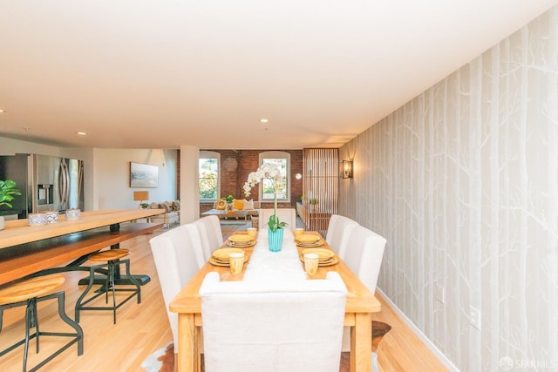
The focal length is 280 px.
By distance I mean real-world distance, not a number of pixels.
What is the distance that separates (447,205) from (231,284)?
6.01 ft

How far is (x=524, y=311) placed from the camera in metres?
1.46

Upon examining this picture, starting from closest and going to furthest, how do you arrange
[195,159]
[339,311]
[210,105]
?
[339,311], [210,105], [195,159]

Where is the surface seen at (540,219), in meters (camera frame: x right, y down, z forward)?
(1.28, 0.16, 1.38)

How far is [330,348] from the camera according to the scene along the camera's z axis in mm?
1052

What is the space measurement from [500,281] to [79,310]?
11.5 ft

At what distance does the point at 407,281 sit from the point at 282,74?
2.27 meters

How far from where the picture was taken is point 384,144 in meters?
3.46

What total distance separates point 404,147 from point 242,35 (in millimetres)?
2010

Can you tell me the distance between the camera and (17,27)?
1.53 m

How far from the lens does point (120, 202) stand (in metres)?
8.12

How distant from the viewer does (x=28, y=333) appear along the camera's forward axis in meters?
1.93

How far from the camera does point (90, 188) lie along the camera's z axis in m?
6.63

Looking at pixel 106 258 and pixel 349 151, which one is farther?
pixel 349 151

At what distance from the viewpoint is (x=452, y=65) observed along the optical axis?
196 cm

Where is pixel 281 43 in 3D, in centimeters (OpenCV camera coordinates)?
(1, -86, 170)

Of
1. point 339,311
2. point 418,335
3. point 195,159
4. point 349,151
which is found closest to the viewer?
point 339,311

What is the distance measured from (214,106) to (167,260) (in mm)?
1929

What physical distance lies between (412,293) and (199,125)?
131 inches

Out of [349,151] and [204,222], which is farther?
[349,151]

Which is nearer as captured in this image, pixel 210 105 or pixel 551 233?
pixel 551 233

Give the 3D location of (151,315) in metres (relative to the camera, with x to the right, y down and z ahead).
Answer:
(-1.28, 1.30, 2.82)

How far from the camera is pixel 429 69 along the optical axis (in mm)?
2039
